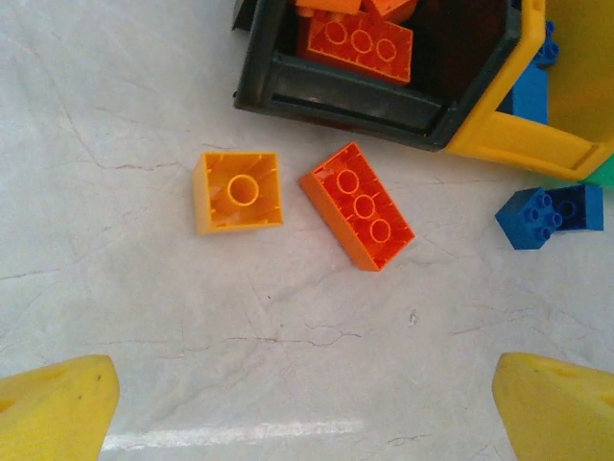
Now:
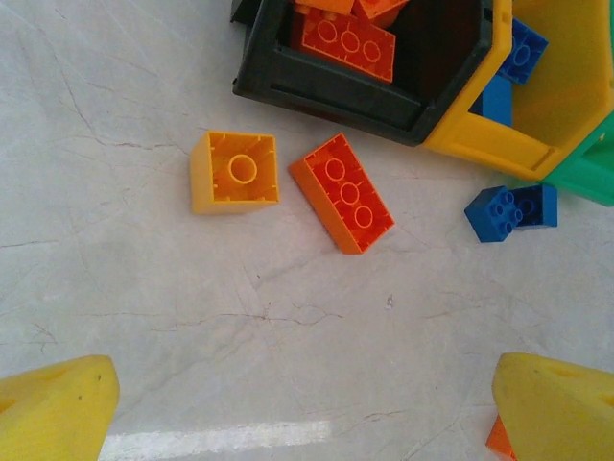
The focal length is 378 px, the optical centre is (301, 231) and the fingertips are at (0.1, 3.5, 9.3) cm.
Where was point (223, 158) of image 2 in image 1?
[222, 180]
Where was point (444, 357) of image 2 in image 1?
[475, 376]
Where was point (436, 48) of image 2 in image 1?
[458, 43]
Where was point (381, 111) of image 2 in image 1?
[397, 116]
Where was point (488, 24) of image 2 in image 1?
[517, 13]
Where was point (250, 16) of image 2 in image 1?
[249, 24]
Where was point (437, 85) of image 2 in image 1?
[460, 85]
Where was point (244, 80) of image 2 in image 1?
[243, 93]
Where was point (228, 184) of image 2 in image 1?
[228, 208]
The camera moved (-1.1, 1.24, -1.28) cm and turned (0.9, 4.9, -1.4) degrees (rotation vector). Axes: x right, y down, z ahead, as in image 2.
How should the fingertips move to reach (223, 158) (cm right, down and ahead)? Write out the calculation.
Same point in image 1: (222, 180)
Lens distortion: small
Corrected for the turn = (222, 180) rotated by (-0.9, -4.9, 1.4) degrees = (189, 183)
Shift in x = 189 - 223 = -34 px
Pixels from centre = 189 - 301 = -112 px
Depth = (focal length * move right - pixels from centre * move ahead) / shift = (378 * (-1.1) - (-112) * (-1.28)) / (-34) = (-415.8 - 143.36) / (-34) = -559.16 / (-34) = 16.4 cm
Right of the camera = (x - centre x) * depth / focal length = (223 - 301) * 16.4 / 378 = -3.4 cm
Down from the camera = (y - centre y) * depth / focal length = (158 - 231) * 16.4 / 378 = -3.2 cm
Offset = (right, down, depth) - fingertips = (-3.4, -3.2, 16.4) - (0.1, 3.5, 9.3) = (-3.5, -6.7, 7.1) cm
Would the fingertips close on that exact spot? no
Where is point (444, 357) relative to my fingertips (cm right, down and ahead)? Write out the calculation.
Same point in image 1: (475, 376)
Lens distortion: small
Corrected for the turn = (475, 376) rotated by (-0.9, -4.9, 1.4) degrees = (435, 381)
Shift in y = 381 - 357 = 24 px
Pixels from centre = 381 - 231 = 150 px
Depth = (focal length * move down - pixels from centre * move ahead) / shift = (378 * 1.24 - 150 * (-1.28)) / 24 = (468.72 - (-192)) / 24 = 660.72 / 24 = 27.5 cm
Right of the camera = (x - centre x) * depth / focal length = (444 - 301) * 27.5 / 378 = 10.4 cm
Down from the camera = (y - centre y) * depth / focal length = (357 - 231) * 27.5 / 378 = 9.2 cm
Offset = (right, down, depth) - fingertips = (10.4, 9.2, 27.5) - (0.1, 3.5, 9.3) = (10.3, 5.7, 18.2) cm
Would the fingertips close on that exact spot? no
